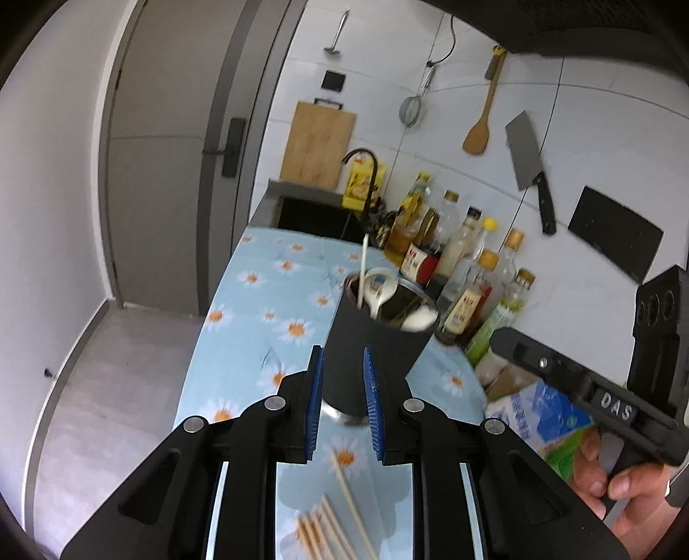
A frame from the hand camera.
(1) Along the viewing direction, how far away is the black sink @ (316, 217)?
Solution: About 113.0 cm.
(2) The wooden spatula @ (476, 138) — depth?
Solution: It's 56.5 cm away.
(3) What distance is the desk @ (258, 310) from the camera at?
Solution: It's roughly 43.7 cm from the lens.
(4) Could you figure out which of the wooden cutting board @ (317, 145) and the cleaver @ (528, 166) is farther away?
Solution: Looks like the wooden cutting board.
(5) Order the curved tap @ (374, 172) and the point at (422, 392) by distance to the camera: which is closest?
Solution: That would be the point at (422, 392).
(6) Give me the depth of the point at (305, 190).
Solution: About 111.6 cm.
(7) Next, the distance between the curved tap @ (374, 172) and the desk @ (258, 310).
Solution: 79.5 cm
